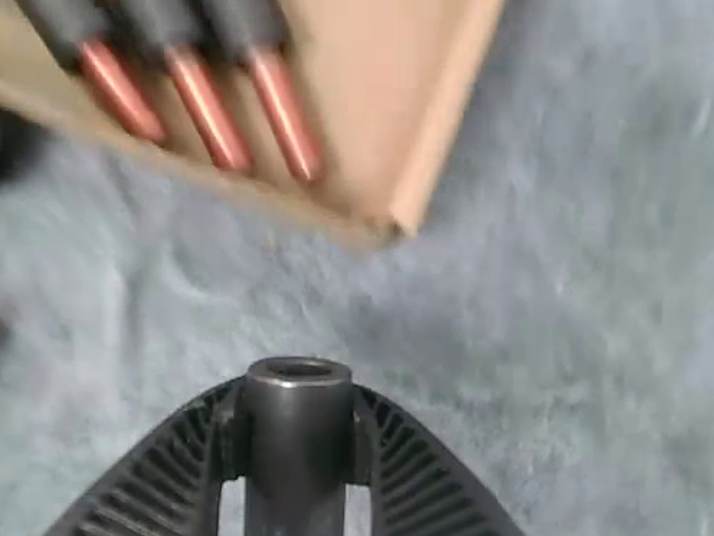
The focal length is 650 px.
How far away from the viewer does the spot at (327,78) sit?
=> Somewhere near 16.2cm.
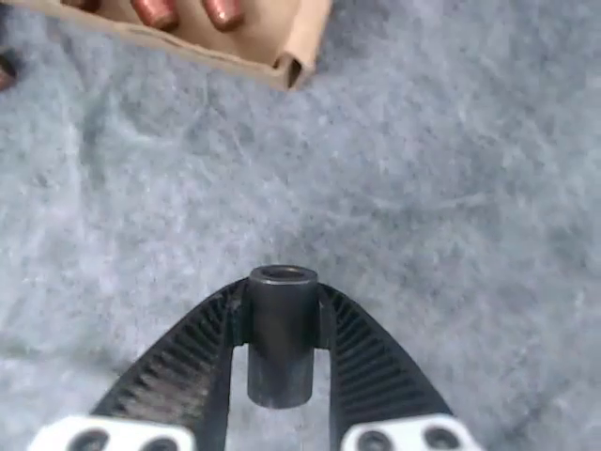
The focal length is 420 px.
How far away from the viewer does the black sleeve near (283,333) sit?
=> Somewhere near 11.1cm.
